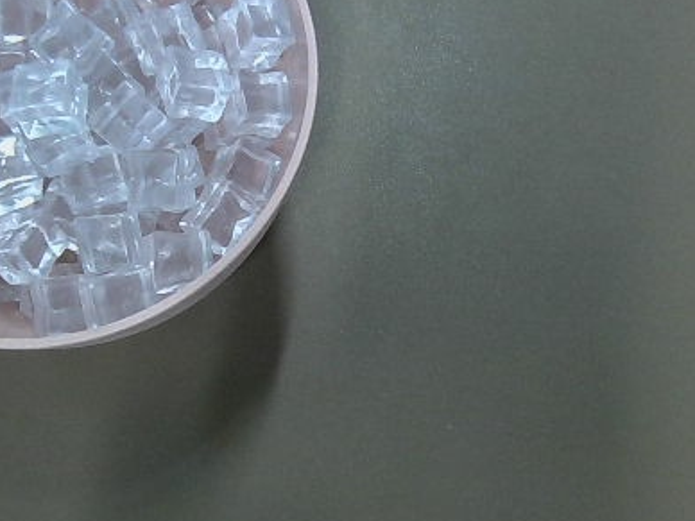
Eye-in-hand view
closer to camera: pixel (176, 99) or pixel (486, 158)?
Pixel (176, 99).
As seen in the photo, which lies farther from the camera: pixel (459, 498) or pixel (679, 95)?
Pixel (679, 95).
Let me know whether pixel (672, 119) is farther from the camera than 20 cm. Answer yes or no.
Yes.
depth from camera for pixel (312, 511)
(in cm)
Roughly 34.6 cm.
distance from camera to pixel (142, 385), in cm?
Roughly 35.9 cm.
